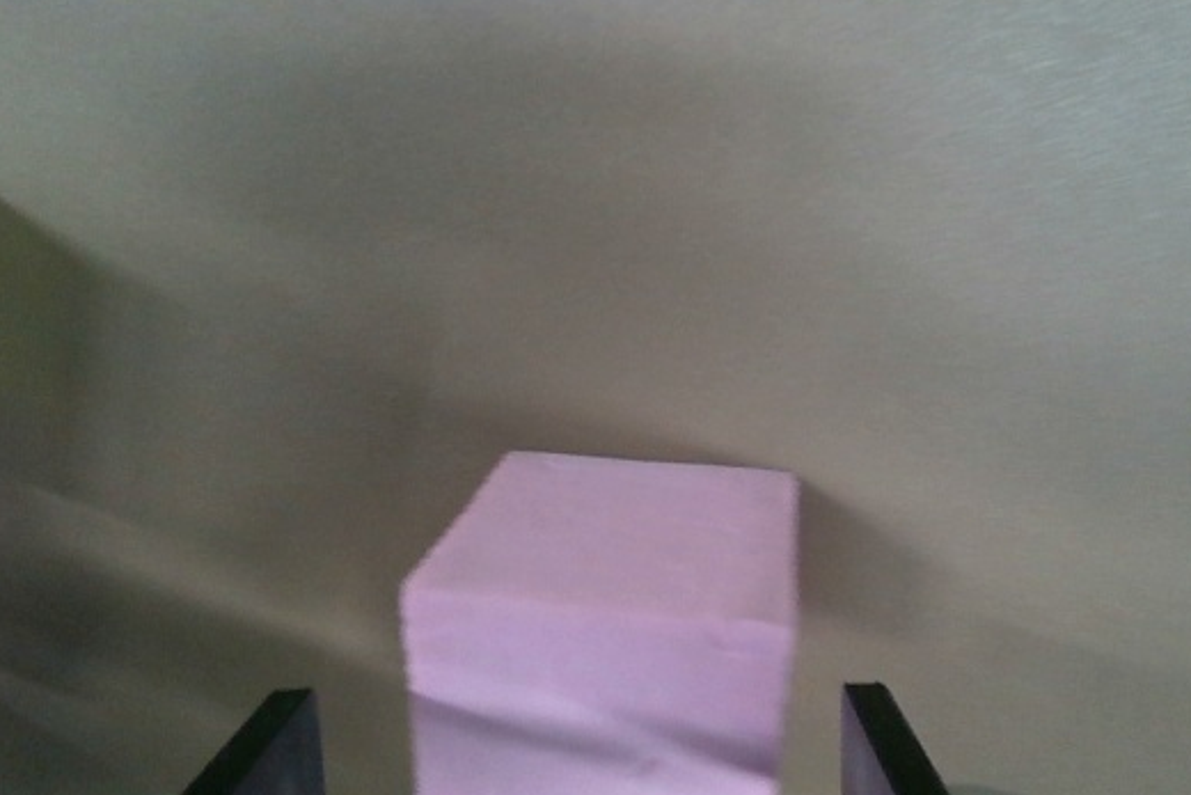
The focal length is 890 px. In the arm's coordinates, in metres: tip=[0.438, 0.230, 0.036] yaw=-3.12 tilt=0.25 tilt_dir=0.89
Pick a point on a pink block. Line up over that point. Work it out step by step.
Pink block: at (605, 704)
Where the gripper would land: (584, 697)
Offset right in the picture ≈ 0.009 m
Offset up in the picture ≈ 0.018 m
Picture right, in the arm's axes = (cos(yaw), sin(yaw)) = (cos(-3.12), sin(-3.12)) = (-1.000, -0.022)
Picture up, in the arm's axes = (-sin(yaw), cos(yaw)) = (0.022, -1.000)
Move = offset right × picture right + offset up × picture up = 0.009 × (-1.000, -0.022) + 0.018 × (0.022, -1.000) = (-0.009, -0.018) m
New position = tip + move = (0.438, 0.230) + (-0.009, -0.018) = (0.429, 0.212) m
Distance to move = √((-0.009)² + (-0.018)²) = 0.02012 m
Lined up already (within 0.02 m)? 0.02012 ≥ 0.02, so no
